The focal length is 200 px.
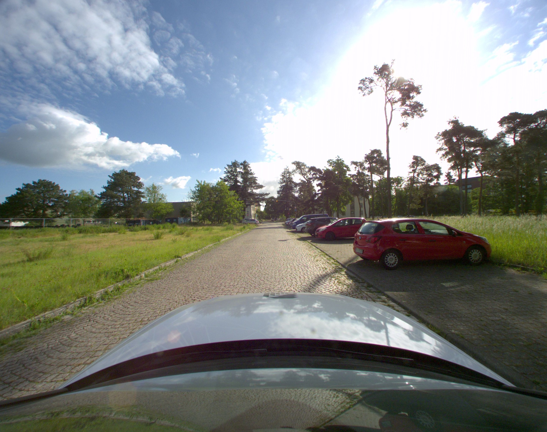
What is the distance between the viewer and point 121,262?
22.0 ft

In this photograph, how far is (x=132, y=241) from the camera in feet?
50.7

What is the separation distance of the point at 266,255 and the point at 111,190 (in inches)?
2994

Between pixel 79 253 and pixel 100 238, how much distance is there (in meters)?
10.8

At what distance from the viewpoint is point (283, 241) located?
13.4 meters

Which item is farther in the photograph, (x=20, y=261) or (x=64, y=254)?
(x=64, y=254)

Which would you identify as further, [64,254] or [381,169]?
[381,169]

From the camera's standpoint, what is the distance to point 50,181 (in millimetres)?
72850

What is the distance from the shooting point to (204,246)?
11587 millimetres

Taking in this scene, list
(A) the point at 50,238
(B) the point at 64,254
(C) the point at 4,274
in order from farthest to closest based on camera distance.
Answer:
(A) the point at 50,238, (B) the point at 64,254, (C) the point at 4,274

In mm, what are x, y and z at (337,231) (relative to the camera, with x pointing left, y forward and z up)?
(-3981, 13630, -1097)

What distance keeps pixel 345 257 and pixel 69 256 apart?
12054mm

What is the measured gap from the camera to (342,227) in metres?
13.6

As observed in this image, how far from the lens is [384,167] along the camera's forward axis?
49.8m

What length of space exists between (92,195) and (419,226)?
307 feet

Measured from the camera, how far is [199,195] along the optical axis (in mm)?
46503

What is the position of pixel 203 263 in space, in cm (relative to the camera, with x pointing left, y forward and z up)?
(267, 745, -175)

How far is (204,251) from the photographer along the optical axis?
10.4 metres

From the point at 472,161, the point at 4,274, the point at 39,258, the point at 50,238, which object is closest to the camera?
the point at 4,274

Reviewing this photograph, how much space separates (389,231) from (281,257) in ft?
12.5

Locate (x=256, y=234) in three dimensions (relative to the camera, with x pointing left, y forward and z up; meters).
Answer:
(2.14, 20.81, -1.95)

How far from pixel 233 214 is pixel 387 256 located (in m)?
40.9

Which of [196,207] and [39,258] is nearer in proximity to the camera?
[39,258]
